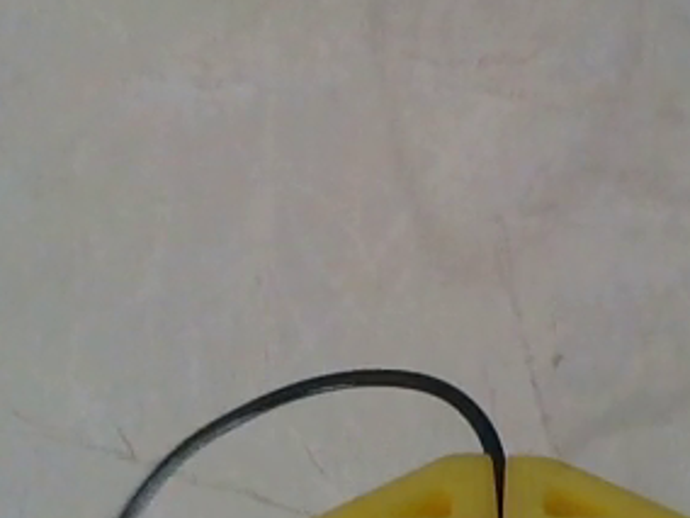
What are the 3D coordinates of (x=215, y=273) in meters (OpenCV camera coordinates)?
(-0.026, 0.003, 0.204)

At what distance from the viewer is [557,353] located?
159mm

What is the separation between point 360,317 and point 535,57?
0.06 metres

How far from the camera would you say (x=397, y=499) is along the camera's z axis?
84 millimetres

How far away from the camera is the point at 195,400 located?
0.20 m

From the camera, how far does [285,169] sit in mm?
199

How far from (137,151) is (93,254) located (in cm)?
2.5

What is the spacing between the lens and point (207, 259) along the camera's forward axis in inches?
8.10

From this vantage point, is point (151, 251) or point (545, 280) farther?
point (151, 251)

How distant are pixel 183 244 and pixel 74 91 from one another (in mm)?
57

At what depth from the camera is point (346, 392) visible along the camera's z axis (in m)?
0.18

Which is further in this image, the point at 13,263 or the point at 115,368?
the point at 13,263

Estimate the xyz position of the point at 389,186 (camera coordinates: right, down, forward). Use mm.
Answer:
(9, -14, 183)

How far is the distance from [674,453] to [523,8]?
0.08 metres

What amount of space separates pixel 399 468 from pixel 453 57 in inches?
3.00

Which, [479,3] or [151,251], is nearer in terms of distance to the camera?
[479,3]

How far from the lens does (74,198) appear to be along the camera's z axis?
0.760 ft

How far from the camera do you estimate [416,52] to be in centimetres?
18.6

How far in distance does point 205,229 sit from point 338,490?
2.46 inches

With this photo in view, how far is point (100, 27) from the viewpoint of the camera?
0.783ft

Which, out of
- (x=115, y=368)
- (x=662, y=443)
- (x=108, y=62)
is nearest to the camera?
(x=662, y=443)

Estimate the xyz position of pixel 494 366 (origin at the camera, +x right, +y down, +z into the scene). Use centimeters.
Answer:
(2.6, 1.8, 16.5)

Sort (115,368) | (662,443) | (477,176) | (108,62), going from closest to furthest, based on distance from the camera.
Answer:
(662,443), (477,176), (115,368), (108,62)
